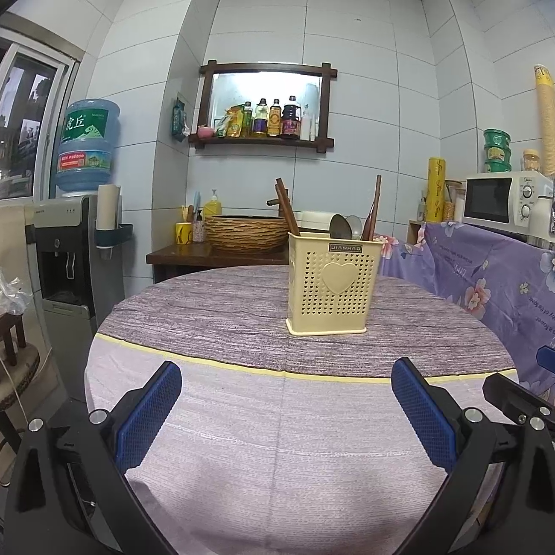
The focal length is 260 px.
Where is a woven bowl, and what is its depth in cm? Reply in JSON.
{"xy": [248, 234], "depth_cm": 97.2}
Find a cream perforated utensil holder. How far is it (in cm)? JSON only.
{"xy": [331, 274], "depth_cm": 38.1}
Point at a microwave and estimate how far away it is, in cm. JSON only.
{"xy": [500, 201], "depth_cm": 73.3}
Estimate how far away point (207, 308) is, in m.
0.479
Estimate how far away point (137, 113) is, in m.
0.817
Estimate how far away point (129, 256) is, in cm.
100.5
